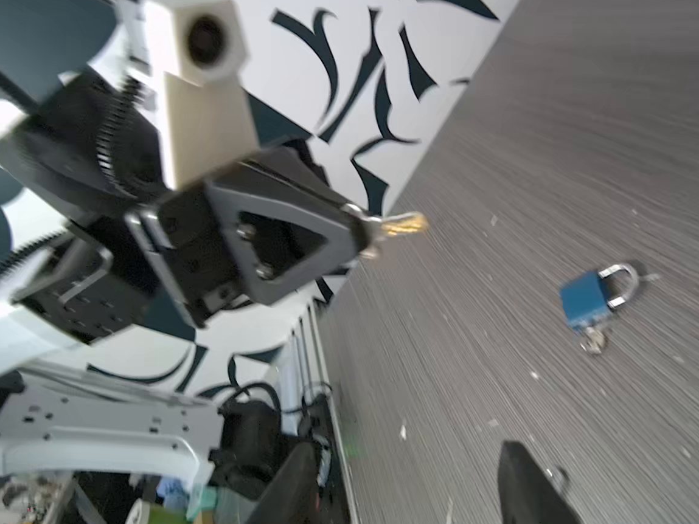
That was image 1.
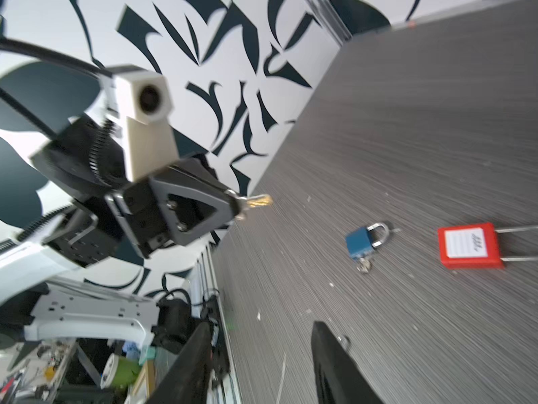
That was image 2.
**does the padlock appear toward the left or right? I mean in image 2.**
right

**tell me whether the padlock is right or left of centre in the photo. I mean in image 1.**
right

